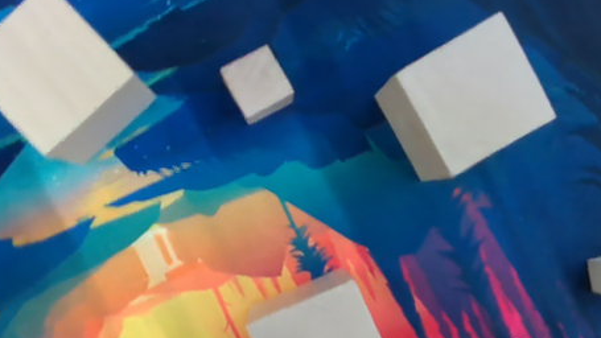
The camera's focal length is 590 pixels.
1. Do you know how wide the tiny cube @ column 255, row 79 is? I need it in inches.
1.2
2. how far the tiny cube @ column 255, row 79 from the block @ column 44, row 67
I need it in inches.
4.1
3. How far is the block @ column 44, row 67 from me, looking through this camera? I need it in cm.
28.6
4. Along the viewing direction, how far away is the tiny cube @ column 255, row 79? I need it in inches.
12.5
